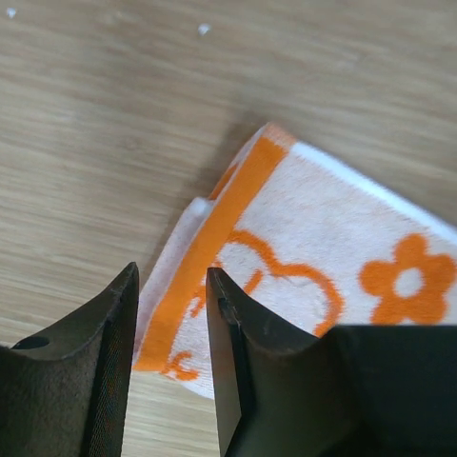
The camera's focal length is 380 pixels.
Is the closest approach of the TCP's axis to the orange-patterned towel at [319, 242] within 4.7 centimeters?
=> No
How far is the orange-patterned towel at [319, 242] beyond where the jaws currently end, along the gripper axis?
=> 2.6 centimeters
